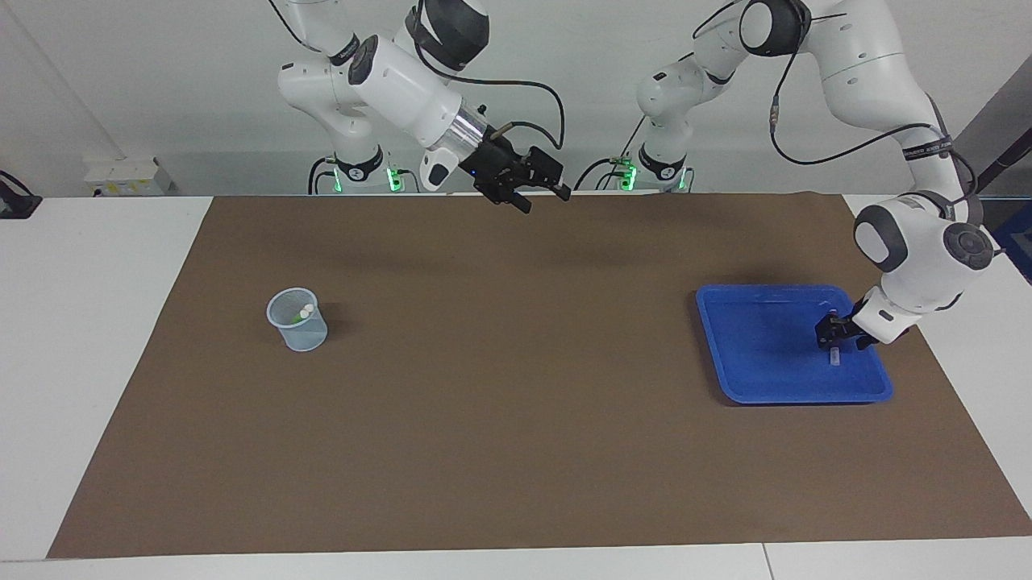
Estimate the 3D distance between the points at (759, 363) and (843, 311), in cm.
23.8
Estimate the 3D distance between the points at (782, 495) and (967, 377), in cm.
49.7
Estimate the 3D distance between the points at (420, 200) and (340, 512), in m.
0.722
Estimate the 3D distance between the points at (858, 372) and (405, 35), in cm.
100.8
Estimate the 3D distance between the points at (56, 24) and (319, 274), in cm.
124.4
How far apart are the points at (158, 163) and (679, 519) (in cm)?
211.4
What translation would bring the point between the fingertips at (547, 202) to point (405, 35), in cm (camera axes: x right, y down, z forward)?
-19.6, -19.4, -15.3
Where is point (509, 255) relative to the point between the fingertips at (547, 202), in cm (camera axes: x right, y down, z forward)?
-6.6, 6.4, 32.9
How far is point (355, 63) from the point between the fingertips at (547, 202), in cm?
34.4
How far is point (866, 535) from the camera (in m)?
0.805
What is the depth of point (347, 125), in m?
1.192
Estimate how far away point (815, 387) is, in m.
0.952
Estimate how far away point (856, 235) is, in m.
0.808
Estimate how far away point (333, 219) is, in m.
1.184
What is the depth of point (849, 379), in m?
0.965
